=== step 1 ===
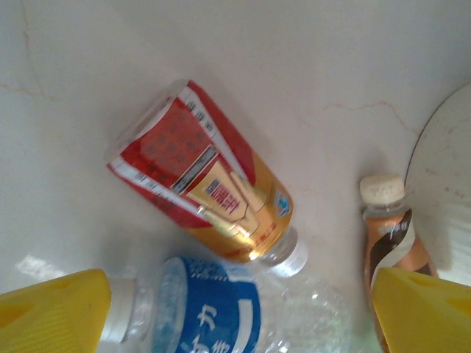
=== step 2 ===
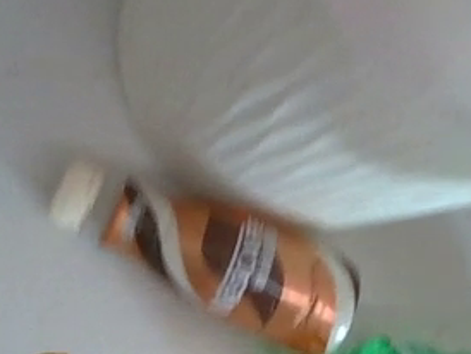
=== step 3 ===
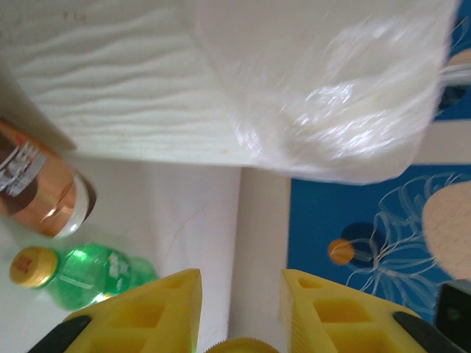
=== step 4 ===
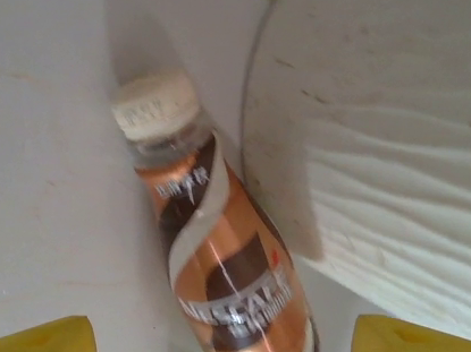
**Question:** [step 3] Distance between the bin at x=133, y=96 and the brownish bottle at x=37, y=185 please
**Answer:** Around 10.0 cm.

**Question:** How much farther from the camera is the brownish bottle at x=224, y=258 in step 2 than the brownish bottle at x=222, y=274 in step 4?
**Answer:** 15.7 cm.

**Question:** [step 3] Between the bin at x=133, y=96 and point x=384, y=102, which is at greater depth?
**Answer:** The bin at x=133, y=96.

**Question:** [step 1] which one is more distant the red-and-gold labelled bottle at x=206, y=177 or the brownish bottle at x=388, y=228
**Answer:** The brownish bottle.

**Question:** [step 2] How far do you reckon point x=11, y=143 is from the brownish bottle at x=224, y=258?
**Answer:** Around 12.4 cm.

